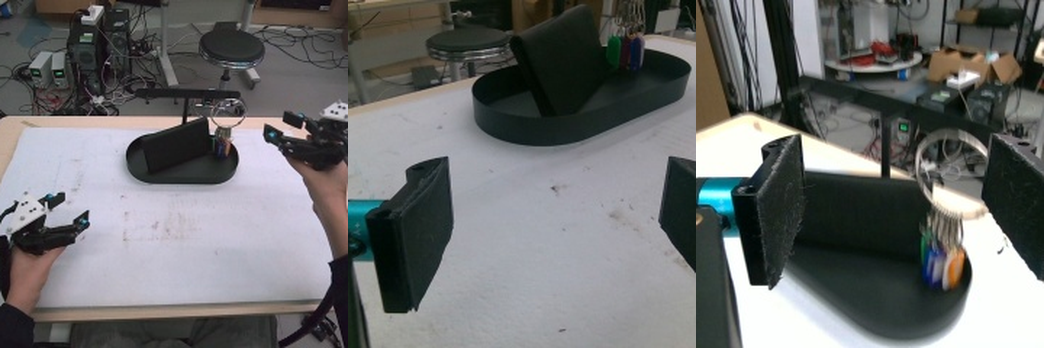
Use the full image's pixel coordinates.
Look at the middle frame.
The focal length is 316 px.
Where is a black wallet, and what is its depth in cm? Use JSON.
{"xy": [563, 61], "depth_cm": 34.4}
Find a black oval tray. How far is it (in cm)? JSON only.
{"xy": [570, 131], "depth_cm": 29.7}
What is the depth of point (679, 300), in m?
0.17
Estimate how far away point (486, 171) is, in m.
0.27
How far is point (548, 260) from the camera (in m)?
0.19
